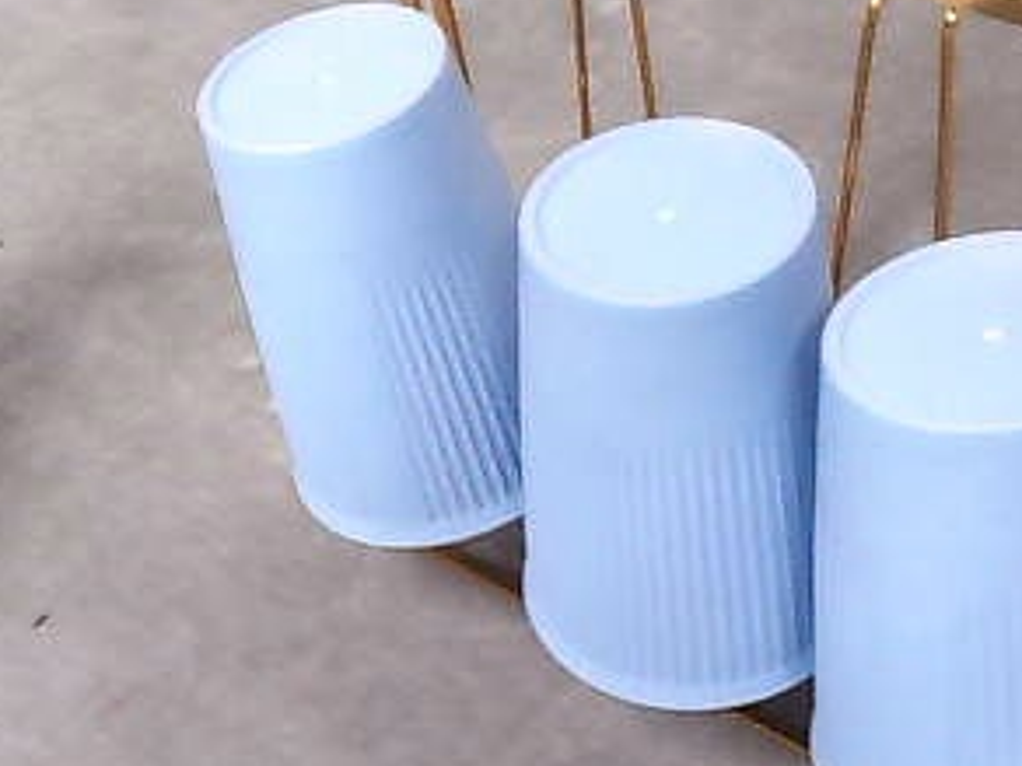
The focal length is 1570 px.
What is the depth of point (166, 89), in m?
0.612
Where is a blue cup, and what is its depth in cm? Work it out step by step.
Pixel: (358, 176)
Opposite edges: (319, 10), (451, 540)
Size in the image = √((451 - 319)² + (540 - 10)²) = 546 px
Real size ≈ 12.2 cm
Depth = focal length · real size / size in the image = 1570 · 12.2 / 546 = 35.1 cm
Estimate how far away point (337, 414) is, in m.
0.363
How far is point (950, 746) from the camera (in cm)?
28.7
